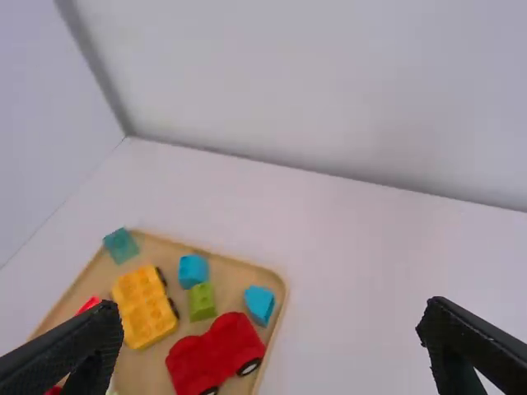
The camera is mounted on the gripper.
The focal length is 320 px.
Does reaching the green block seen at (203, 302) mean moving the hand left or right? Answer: Left for the green block seen at (203, 302).
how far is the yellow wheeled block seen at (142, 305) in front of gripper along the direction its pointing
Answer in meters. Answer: Still 0.207 meters.
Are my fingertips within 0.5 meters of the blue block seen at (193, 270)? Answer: yes
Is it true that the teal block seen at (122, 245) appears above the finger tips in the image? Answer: Yes.
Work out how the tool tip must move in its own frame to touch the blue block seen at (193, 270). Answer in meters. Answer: The TCP reaches the blue block seen at (193, 270) after a tool-frame translation of 0.093 meters to the left, 0.175 meters down and 0.243 meters forward.
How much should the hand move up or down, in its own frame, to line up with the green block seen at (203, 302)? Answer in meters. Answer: The TCP, moving up or down in the gripper's own frame to center on the green block seen at (203, 302), needs to go 0.191 meters down.
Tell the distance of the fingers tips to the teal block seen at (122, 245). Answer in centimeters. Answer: Estimated at 39.3 centimeters.
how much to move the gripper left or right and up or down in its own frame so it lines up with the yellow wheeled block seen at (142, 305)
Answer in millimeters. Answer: Go 148 millimeters to the left and 198 millimeters down.
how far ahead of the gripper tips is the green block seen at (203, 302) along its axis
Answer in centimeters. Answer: Approximately 20.5 centimeters.
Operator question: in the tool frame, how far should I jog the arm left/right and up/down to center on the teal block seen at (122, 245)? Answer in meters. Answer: The alignment correction needed for the teal block seen at (122, 245) in the gripper's frame is 0.200 meters to the left and 0.172 meters down.
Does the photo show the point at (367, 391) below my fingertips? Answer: Yes.
